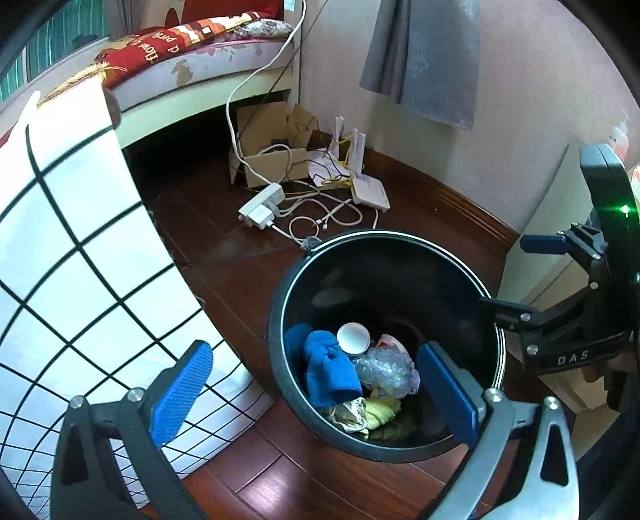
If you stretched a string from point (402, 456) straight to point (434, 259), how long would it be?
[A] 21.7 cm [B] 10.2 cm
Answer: [A] 21.7 cm
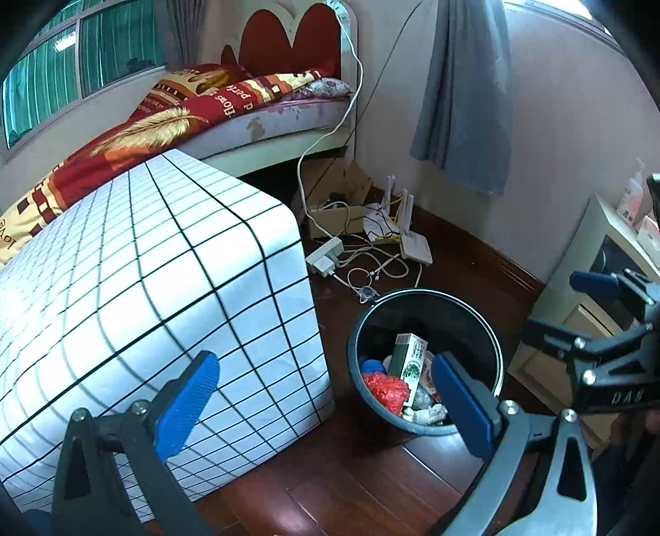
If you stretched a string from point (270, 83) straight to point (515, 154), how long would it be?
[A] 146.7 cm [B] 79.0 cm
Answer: [B] 79.0 cm
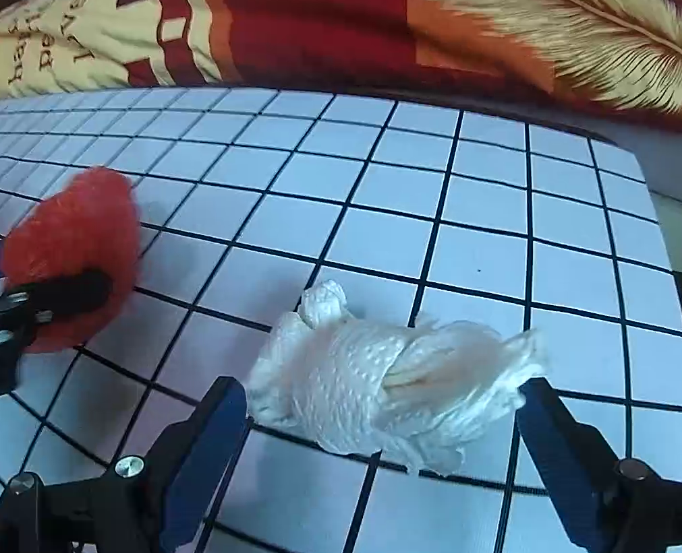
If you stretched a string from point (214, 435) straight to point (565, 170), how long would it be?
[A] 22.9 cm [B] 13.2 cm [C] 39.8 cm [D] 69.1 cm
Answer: [A] 22.9 cm
